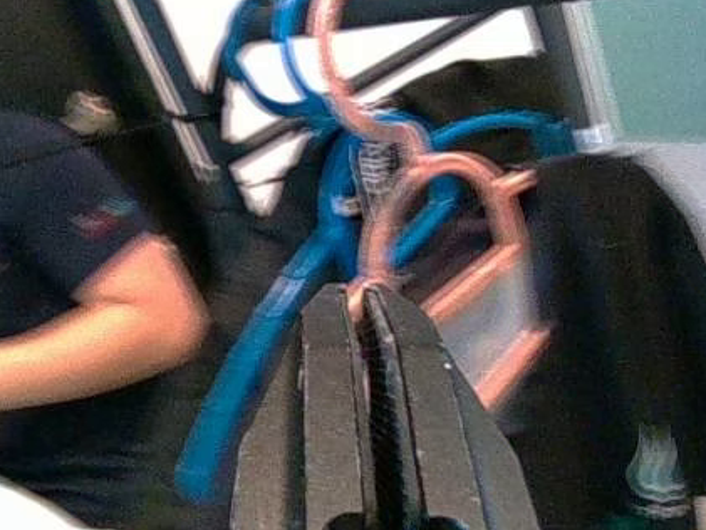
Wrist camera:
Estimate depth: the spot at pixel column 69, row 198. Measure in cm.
65.7 centimeters from the camera.

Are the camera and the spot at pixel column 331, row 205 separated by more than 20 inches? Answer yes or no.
no

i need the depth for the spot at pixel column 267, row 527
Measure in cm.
Estimated at 6.8 centimeters.

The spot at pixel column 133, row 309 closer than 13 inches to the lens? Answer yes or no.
no

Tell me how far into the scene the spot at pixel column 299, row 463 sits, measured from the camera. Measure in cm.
Somewhere near 7.4 centimeters.

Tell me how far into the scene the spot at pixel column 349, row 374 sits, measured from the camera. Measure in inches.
Its depth is about 3.4 inches.

